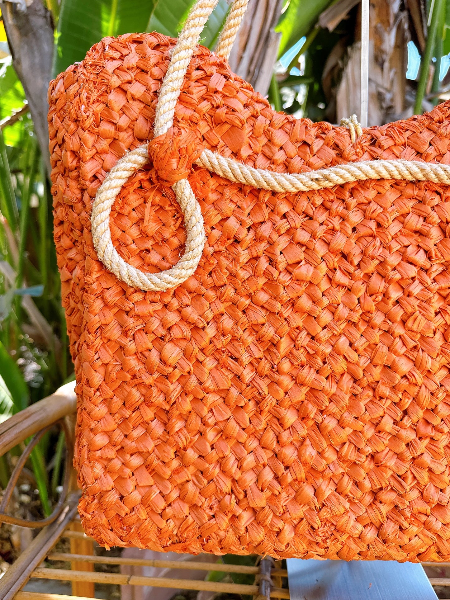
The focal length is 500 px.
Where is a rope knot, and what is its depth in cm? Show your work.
Position in the image: (174, 155)
Opposite edges: (153, 182), (192, 129)
Apparent span = √((192 - 153)² + (182 - 129)²) = 66 px
Actual span ≈ 5.3 cm
Distance = focal length · actual span / apparent span = 500 · 5.3 / 66 = 40.2 cm
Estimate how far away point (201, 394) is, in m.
0.436
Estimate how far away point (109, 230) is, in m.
0.421
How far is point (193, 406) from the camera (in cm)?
43.9
